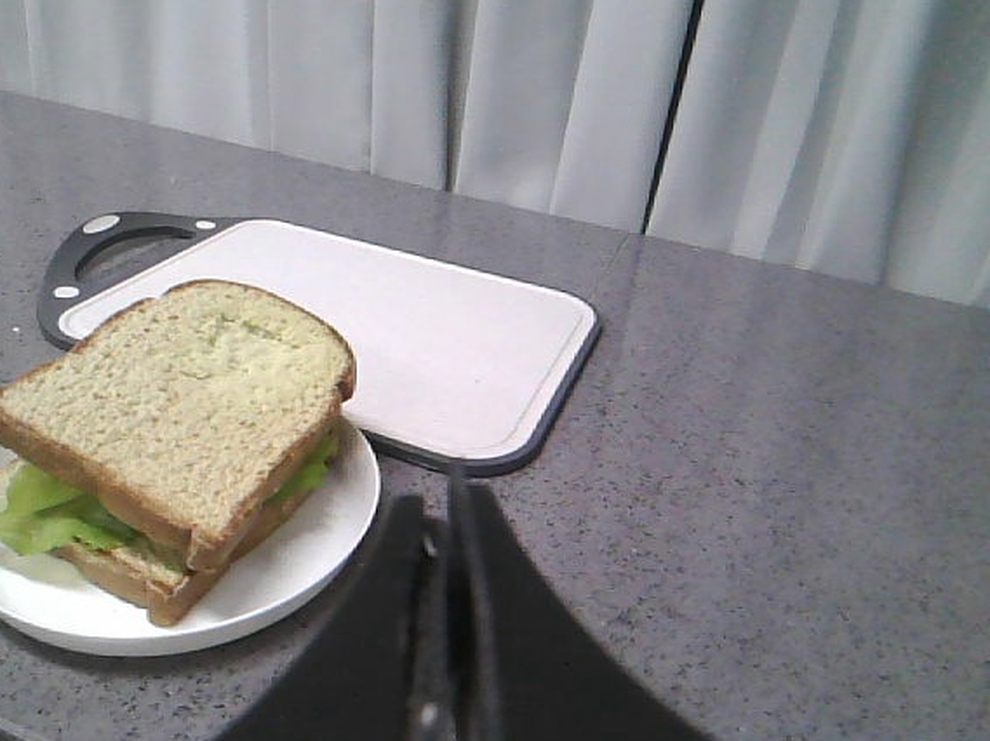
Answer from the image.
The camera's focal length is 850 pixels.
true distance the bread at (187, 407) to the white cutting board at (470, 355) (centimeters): 22
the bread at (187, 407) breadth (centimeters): 11
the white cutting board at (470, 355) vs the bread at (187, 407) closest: bread
